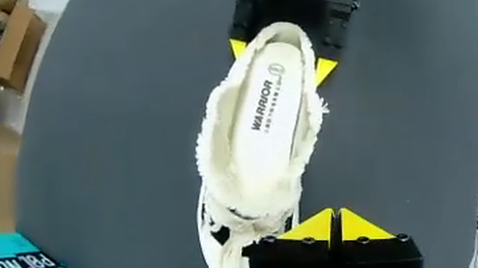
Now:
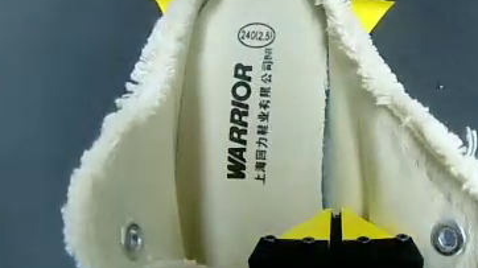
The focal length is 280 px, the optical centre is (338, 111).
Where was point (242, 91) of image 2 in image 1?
[265, 92]
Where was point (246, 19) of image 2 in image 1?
[273, 61]
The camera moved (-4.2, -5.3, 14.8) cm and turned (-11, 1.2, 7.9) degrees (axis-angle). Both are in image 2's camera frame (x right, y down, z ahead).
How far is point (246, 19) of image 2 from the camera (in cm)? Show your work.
Same point in image 1: (273, 61)
Lens distortion: too large to triangulate
Depth ≈ 11.4 cm
